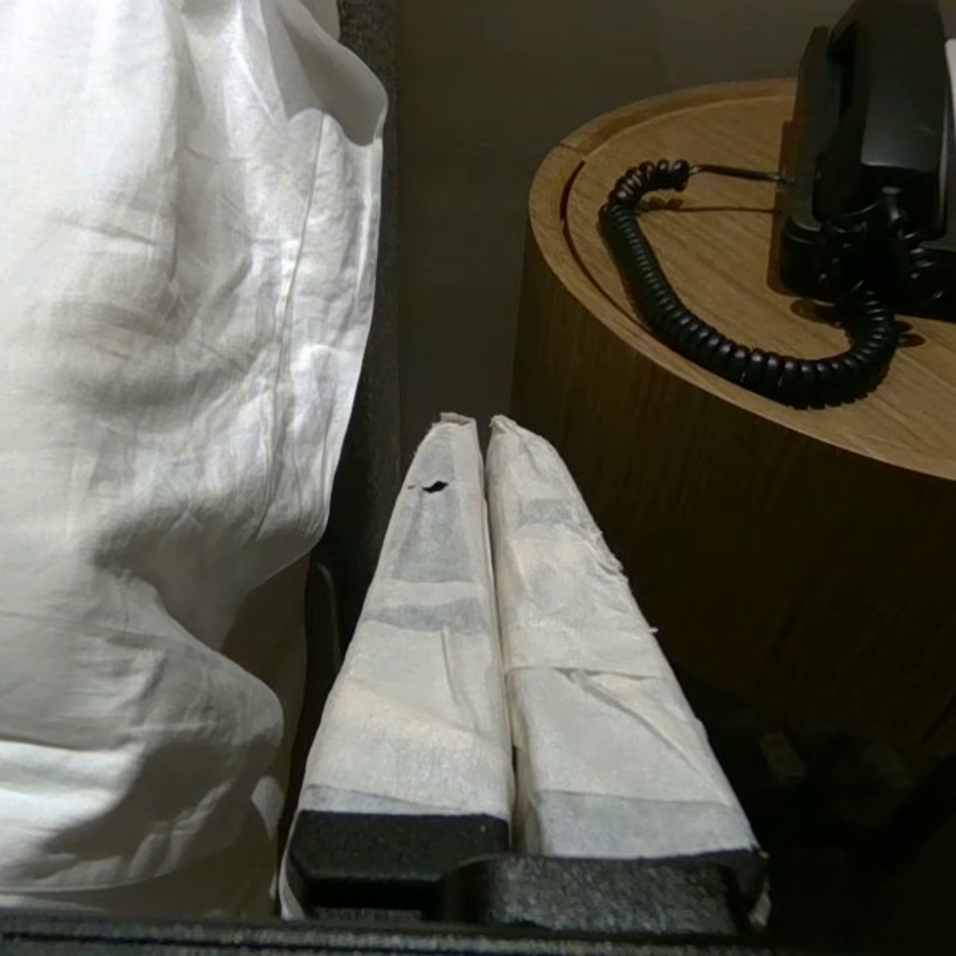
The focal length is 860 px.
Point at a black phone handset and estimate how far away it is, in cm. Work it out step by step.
Position in the image: (861, 177)
Edges: (666, 343), (945, 135)
Size in pixels = sqrt((945 - 666)**2 + (343 - 135)**2) = 348 px
True size ~ 13.9 cm
Distance = focal length * true size / size in pixels = 860 * 13.9 / 348 = 34.4 cm
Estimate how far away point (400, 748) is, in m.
0.079
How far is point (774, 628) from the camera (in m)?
0.389
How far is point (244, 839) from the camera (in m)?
0.322
